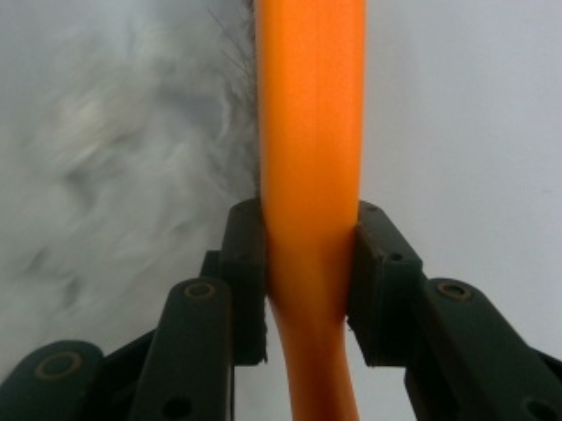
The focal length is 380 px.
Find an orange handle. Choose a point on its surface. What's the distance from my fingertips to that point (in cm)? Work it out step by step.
Where the fingertips would meet: at (299, 231), depth ≈ 11.2 cm
Orange handle: at (309, 29), depth ≈ 7.9 cm
Ahead = object depth − fingertip depth = 7.9 − 11.2 = -3.3 cm
Right of the fingertips ≈ -0.1 cm
Down from the fingertips ≈ -4.4 cm
Distance = √(ahead² + right² + down²) = √((-3.3)² + (-0.1)² + (-4.4)²) = 5.5 cm
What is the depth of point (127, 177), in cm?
14.6
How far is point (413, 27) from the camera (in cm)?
16.5
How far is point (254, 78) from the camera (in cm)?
15.2
